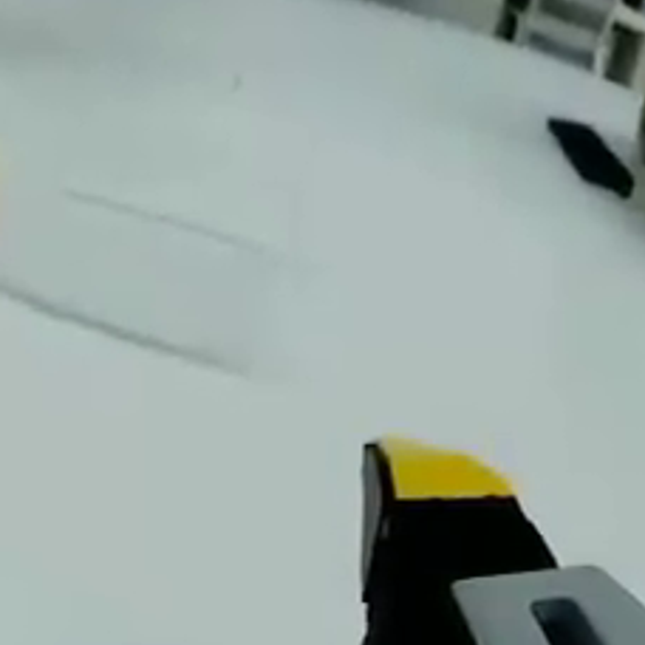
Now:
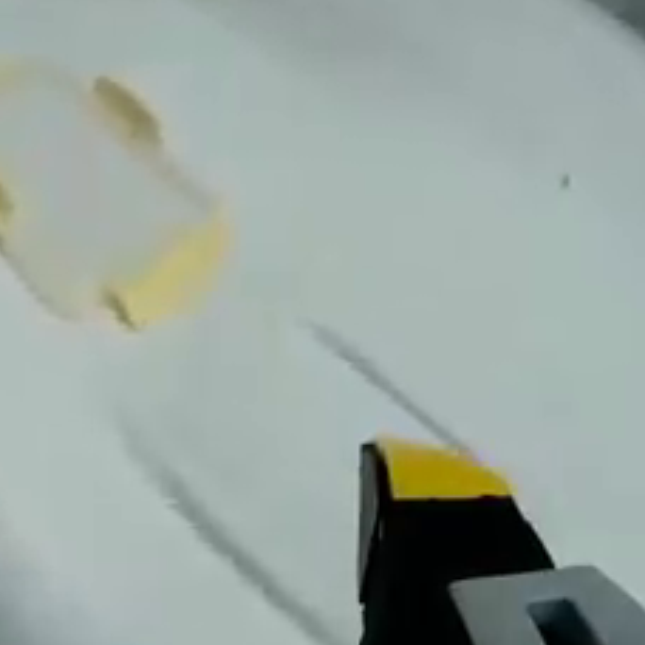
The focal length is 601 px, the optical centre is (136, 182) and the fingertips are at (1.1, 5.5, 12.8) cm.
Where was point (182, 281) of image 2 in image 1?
out of view
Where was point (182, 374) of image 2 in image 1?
out of view
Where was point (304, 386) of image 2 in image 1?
[87, 224]
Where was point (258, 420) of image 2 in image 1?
[60, 247]
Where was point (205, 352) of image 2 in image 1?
[7, 223]
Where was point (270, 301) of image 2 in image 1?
[44, 188]
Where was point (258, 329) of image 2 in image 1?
[39, 204]
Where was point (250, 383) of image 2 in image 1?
[45, 231]
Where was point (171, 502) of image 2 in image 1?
[14, 299]
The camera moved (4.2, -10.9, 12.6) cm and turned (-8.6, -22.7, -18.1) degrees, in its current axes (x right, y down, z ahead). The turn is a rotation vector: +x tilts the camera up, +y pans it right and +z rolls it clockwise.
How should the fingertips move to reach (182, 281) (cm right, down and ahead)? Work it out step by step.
In image 1: out of view, so can't triangulate
Estimated depth ≈ 28.2 cm
Right of the camera = (x - centre x) × depth / focal length = (182 - 136) × 28.2 / 601 = 2.2 cm
Down from the camera = (y - centre y) × depth / focal length = (281 - 182) × 28.2 / 601 = 4.6 cm
Offset = (right, down, depth) - fingertips = (2.2, 4.6, 28.2) - (1.1, 5.5, 12.8) = (1.1, -0.9, 15.4) cm
Between the fingers? no
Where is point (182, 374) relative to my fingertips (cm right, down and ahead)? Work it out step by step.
In image 1: out of view, so can't triangulate
Estimated depth ≈ 24.6 cm
Right of the camera ≈ 2.0 cm
Down from the camera ≈ 8.2 cm
Offset = (right, down, depth) - fingertips = (2.0, 8.2, 24.6) - (1.1, 5.5, 12.8) = (0.9, 2.7, 11.8) cm
Between the fingers? no
